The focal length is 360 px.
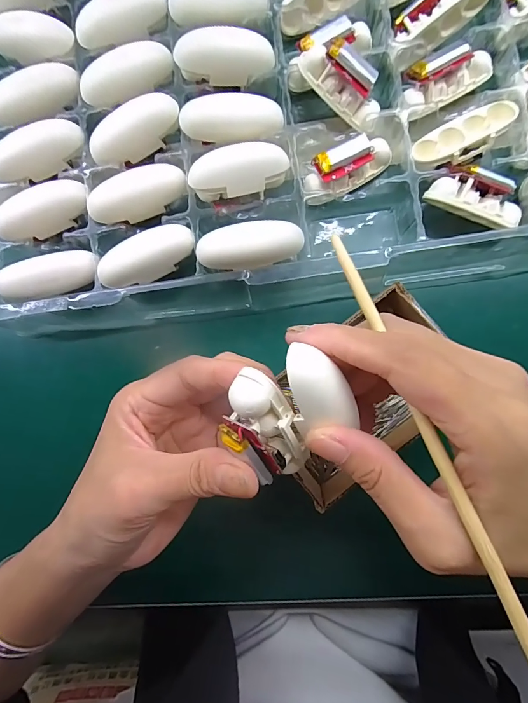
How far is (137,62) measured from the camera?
9.37 inches

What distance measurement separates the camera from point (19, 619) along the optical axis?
0.19 m

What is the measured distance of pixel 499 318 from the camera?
0.808 ft

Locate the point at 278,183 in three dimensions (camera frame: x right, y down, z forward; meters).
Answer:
(0.010, -0.116, 0.245)

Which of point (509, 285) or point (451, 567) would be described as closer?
point (451, 567)

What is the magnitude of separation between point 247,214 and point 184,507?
190 mm

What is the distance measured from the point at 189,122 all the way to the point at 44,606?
29.6 cm

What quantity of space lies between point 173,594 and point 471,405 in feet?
0.89

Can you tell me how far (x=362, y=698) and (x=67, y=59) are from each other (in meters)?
0.51

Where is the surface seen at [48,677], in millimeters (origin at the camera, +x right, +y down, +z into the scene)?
(-458, 695, 759)

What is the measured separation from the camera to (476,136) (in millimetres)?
221

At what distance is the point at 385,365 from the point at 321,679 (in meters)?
0.28

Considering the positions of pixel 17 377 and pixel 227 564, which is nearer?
pixel 227 564

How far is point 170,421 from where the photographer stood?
0.615 ft

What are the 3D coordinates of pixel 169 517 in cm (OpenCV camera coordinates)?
(-5.1, 8.9, 19.2)

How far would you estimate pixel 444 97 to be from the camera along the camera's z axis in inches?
9.24

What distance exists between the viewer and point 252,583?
30.3cm

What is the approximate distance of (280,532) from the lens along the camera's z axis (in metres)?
0.32

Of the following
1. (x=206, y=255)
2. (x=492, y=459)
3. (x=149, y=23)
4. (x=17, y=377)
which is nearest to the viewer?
(x=492, y=459)

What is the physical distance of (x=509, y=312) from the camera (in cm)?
24.7

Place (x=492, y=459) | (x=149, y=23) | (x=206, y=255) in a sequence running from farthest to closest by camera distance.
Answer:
(x=149, y=23) → (x=206, y=255) → (x=492, y=459)

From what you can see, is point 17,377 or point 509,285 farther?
point 17,377

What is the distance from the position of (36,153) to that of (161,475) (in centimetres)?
23.7
